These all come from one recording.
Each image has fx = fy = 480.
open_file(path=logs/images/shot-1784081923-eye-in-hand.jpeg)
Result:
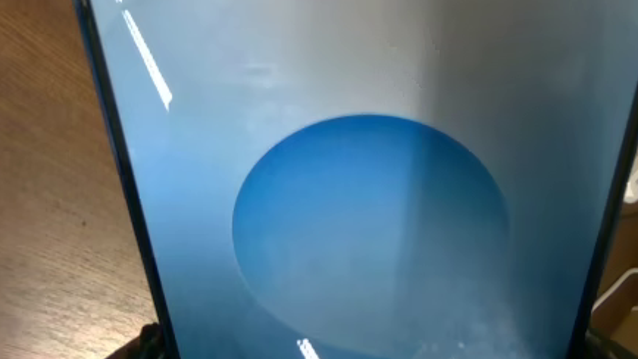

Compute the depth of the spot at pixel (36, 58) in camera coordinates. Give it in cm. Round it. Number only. 27
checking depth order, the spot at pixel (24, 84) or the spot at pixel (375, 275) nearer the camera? spot at pixel (375, 275)
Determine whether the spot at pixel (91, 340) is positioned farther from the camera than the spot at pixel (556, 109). Yes.
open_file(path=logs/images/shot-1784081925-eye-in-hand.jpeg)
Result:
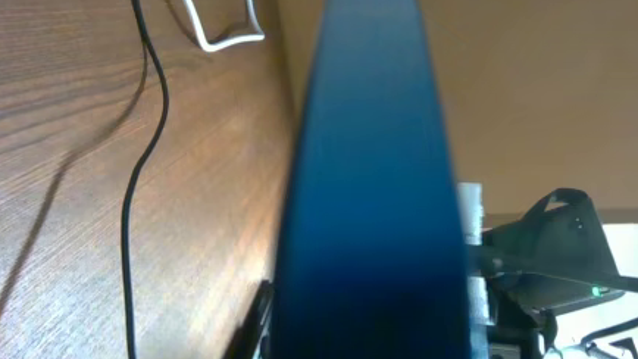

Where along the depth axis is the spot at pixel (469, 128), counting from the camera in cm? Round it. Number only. 87
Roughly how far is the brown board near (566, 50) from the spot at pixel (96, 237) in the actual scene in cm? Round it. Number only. 78
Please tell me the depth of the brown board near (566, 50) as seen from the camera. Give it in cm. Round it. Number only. 79
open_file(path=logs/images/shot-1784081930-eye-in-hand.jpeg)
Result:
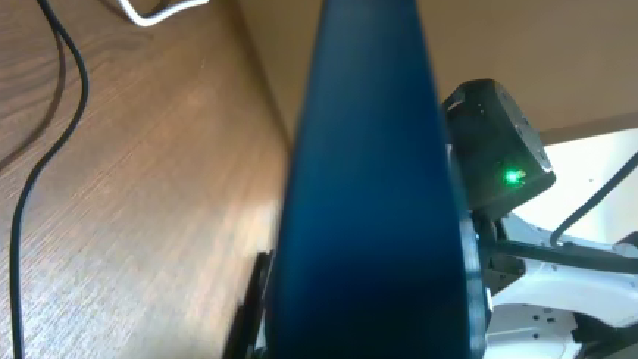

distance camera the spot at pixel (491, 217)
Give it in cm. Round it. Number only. 27
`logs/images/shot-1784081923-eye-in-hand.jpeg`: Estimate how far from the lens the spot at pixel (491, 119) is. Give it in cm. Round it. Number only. 7
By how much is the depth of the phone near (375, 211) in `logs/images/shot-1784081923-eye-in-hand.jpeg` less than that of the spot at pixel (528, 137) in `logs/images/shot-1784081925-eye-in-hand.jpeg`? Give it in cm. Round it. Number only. 78
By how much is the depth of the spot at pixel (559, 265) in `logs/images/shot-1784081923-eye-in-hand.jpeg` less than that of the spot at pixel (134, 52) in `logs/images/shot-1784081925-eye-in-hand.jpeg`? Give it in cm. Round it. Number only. 35
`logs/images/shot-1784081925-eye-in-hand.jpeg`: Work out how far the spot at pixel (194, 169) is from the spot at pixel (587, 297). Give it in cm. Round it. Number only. 39
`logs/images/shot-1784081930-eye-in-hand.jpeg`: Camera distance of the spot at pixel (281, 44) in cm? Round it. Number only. 87
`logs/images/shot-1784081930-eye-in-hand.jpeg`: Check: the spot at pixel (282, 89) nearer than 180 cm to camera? Yes.
